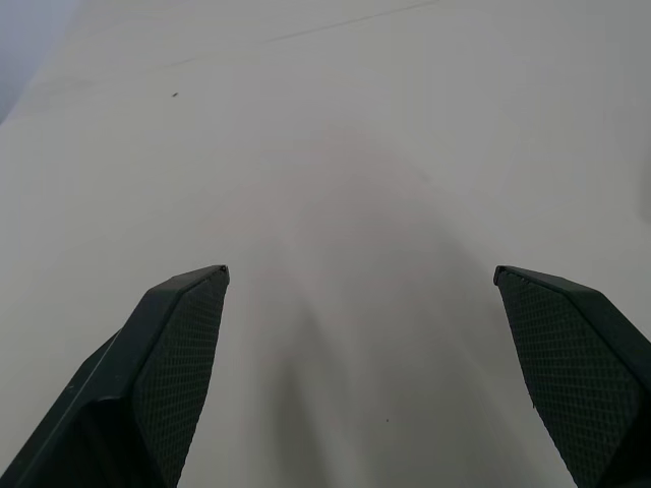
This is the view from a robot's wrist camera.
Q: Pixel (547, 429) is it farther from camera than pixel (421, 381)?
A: No.
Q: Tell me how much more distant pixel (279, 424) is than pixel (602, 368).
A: 6.3 cm.
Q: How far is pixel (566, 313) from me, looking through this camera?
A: 7.3 cm.
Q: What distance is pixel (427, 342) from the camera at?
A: 13.3 cm.
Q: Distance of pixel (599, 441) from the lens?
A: 6.4 cm.
